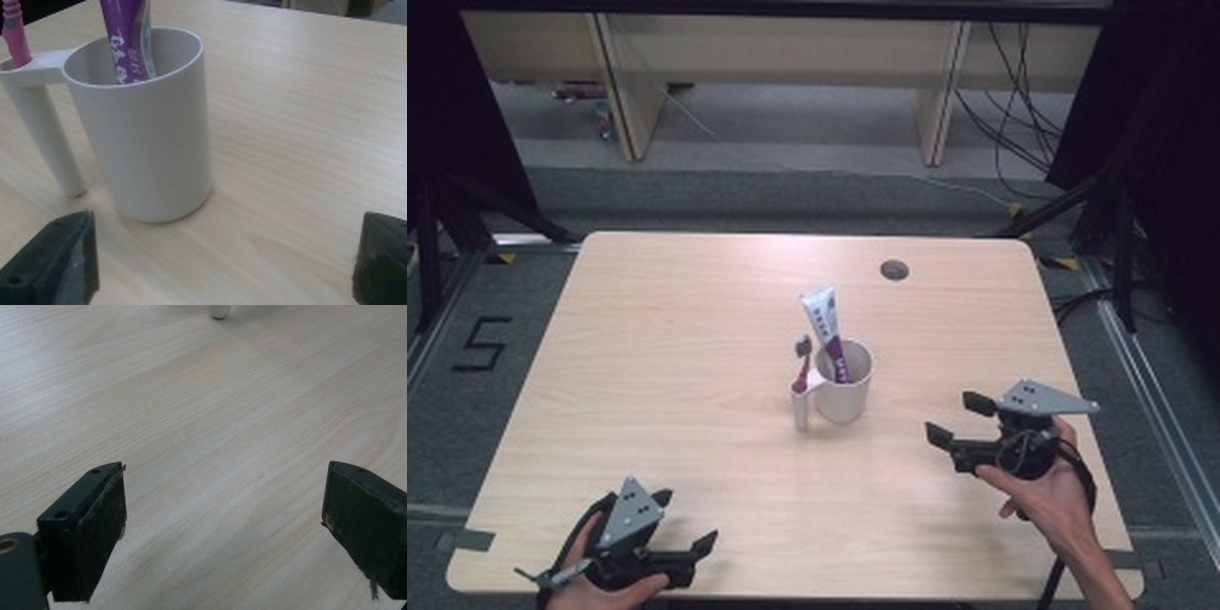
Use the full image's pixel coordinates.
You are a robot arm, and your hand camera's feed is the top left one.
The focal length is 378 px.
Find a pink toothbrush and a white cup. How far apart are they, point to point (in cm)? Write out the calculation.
Pink toothbrush: pixel (13, 28), depth ≈ 19.6 cm
White cup: pixel (149, 130), depth ≈ 19.3 cm
Gap across the image ≈ 9.0 cm
Depth gap = 19.6 - 19.3 = 0.3 cm
Total distance = sqrt(gap across the image^2 + depth gap^2) = sqrt(9.0^2 + 0.3^2) = 9.0 cm
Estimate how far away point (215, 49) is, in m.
0.427
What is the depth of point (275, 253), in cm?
21.7
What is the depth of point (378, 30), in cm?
41.2
